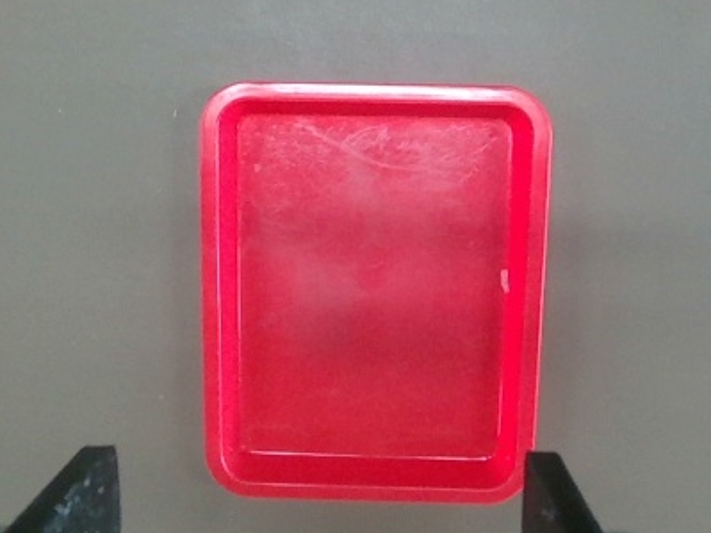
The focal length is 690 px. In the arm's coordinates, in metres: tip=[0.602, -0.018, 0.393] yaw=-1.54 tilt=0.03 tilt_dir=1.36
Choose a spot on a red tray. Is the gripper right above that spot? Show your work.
Red tray: pixel (375, 213)
Going straight down, the gripper lands at: (371, 235)
Gap right in the image ≈ 0.004 m
Gap up in the image ≈ 0.018 m
Image right, in the arm's axes = (cos(yaw), sin(yaw)) = (cos(-1.54), sin(-1.54)) = (0.031, -1.000)
Image up, in the arm's axes = (-sin(yaw), cos(yaw)) = (1.000, 0.031)
Move = gap right * image right + gap up * image up = 0.004 * (0.031, -1.000) + 0.018 * (1.000, 0.031) = (0.018, -0.003) m
New position = tip + move = (0.602, -0.018) + (0.018, -0.003) = (0.620, -0.021) m
Length of the move = sqrt(0.018^2 + (-0.003)^2) = 0.018 m
Lined up (within 0.02 m)? 0.018 < 0.02, so yes
